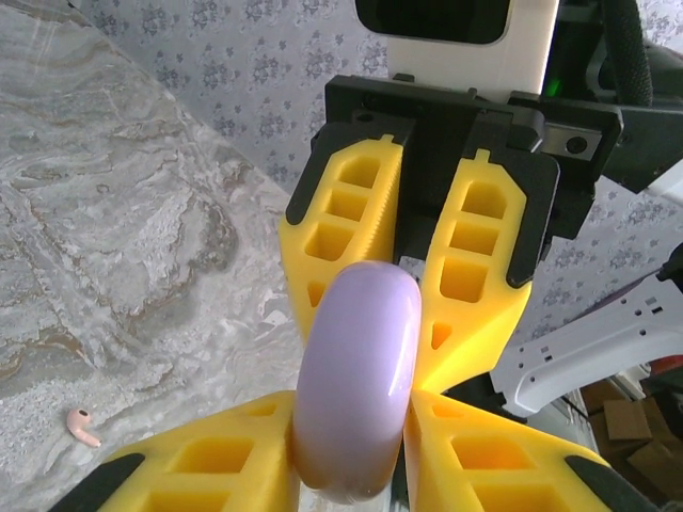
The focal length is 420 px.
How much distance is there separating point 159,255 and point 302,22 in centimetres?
39.6

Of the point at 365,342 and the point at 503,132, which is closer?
the point at 365,342

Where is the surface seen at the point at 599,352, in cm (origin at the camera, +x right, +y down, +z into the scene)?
(24.0, 9.1, 39.4)

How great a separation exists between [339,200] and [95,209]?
393 millimetres

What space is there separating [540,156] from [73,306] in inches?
14.89

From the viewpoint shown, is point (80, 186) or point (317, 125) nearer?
point (80, 186)

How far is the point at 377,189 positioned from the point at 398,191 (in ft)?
0.079

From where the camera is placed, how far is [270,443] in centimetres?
6.6

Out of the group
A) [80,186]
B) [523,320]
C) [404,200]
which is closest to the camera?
[404,200]

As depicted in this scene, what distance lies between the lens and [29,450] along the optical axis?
0.281m

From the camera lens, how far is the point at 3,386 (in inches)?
11.44

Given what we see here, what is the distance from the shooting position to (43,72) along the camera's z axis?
47.5 centimetres

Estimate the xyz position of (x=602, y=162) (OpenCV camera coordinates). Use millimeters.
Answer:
(83, -30, 134)

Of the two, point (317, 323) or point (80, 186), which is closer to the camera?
point (317, 323)

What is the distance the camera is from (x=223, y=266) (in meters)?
0.492

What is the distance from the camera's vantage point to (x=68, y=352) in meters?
0.330

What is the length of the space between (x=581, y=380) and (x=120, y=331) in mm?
442

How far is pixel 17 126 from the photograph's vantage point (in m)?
0.413

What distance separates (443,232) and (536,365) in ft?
1.269

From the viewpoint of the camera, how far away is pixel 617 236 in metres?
0.688

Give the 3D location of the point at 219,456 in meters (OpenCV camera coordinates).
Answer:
(-0.020, 0.032, 0.066)

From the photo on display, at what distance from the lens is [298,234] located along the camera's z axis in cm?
11.4

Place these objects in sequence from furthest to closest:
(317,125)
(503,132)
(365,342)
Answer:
(317,125), (503,132), (365,342)
